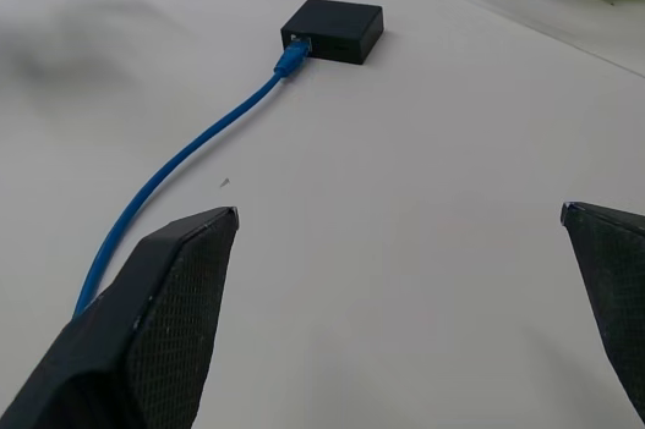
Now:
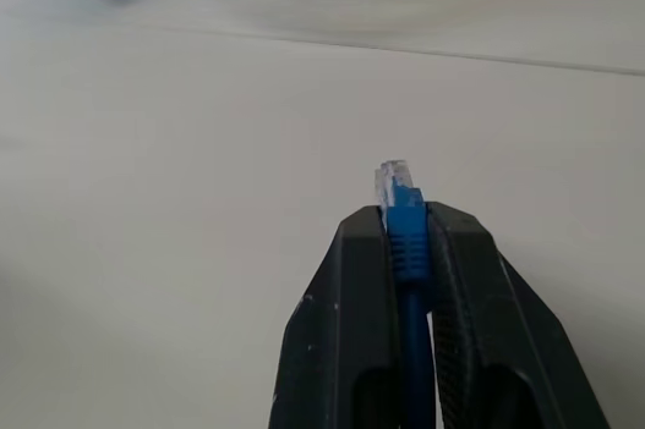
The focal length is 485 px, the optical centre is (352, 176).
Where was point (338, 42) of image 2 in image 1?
[534, 27]
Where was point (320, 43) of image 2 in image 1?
[520, 23]
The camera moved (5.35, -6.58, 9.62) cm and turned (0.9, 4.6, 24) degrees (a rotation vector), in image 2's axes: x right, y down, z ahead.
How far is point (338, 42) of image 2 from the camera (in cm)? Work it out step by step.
In image 1: (534, 27)
Lens distortion: small
Corrected for the turn = (534, 27) rotated by (-0.9, -4.6, -24) degrees = (419, -13)
Shift in x = 419 − 338 = 81 px
Pixels from centre = 419 − 352 = 67 px
Depth = (focal length × move right − pixels from centre × move ahead) / shift = (485 × 5.35 − 67 × 9.62) / 81 = (2594.75 − 644.54) / 81 = 1950.21 / 81 = 24.1 cm
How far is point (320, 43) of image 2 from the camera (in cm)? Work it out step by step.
In image 1: (520, 23)
Lens distortion: small
Corrected for the turn = (520, 23) rotated by (-0.9, -4.6, -24) degrees = (405, -12)
Shift in x = 405 − 320 = 85 px
Pixels from centre = 405 − 352 = 53 px
Depth = (focal length × move right − pixels from centre × move ahead) / shift = (485 × 5.35 − 53 × 9.62) / 85 = (2594.75 − 509.86) / 85 = 2084.89 / 85 = 24.5 cm
